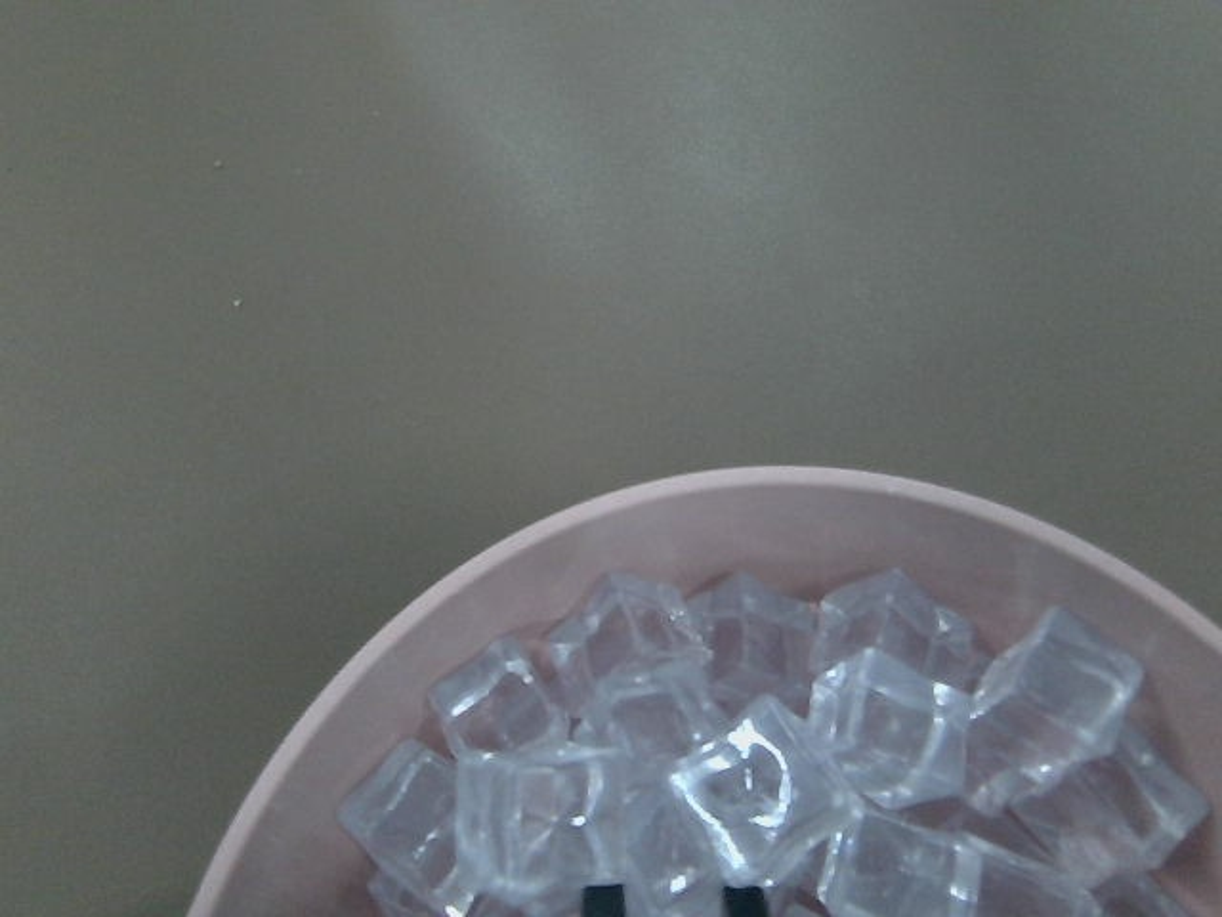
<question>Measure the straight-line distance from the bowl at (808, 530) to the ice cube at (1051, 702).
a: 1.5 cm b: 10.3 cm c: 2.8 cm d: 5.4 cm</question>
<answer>d</answer>
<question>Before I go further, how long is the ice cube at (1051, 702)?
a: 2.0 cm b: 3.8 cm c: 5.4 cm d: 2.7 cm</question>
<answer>b</answer>
